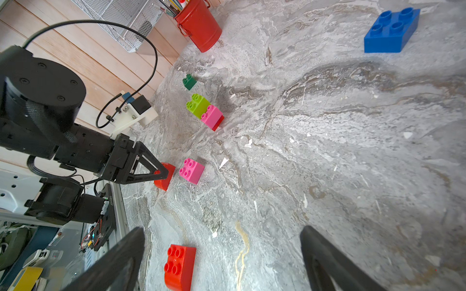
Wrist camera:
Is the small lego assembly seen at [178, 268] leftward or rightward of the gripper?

left

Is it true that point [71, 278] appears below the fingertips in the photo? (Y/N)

Y

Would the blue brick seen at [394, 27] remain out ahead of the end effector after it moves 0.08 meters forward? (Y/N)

Y

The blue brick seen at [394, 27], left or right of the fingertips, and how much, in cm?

right by 16.8 centimeters

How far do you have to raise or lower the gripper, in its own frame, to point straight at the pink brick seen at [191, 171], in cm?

down by 7.3 centimeters

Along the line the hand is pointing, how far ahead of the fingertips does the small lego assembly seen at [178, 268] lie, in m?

around 0.052 meters

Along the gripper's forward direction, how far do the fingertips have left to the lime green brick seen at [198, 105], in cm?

around 21.2 centimeters

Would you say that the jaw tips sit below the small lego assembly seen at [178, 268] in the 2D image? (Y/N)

N

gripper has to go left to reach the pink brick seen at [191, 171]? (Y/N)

Y

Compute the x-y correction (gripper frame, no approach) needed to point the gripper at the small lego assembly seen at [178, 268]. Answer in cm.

left by 5.7 centimeters; down by 13.0 centimeters

